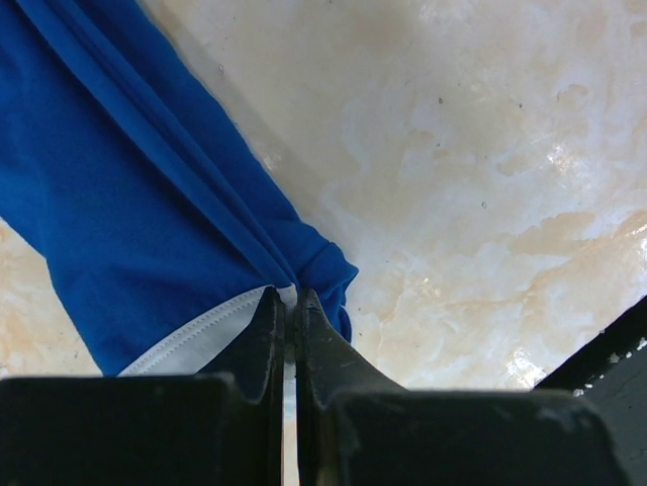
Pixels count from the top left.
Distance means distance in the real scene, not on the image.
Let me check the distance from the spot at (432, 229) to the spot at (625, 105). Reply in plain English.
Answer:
I get 7.4 centimeters.
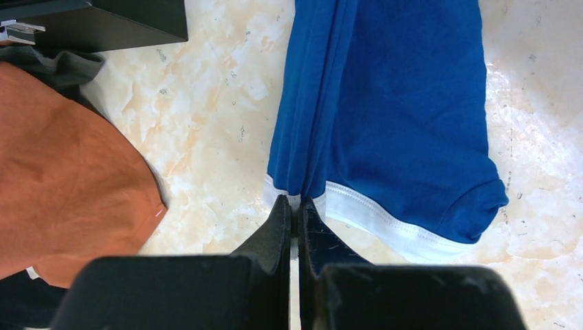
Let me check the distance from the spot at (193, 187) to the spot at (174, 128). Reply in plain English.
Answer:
I get 4.6 centimeters.
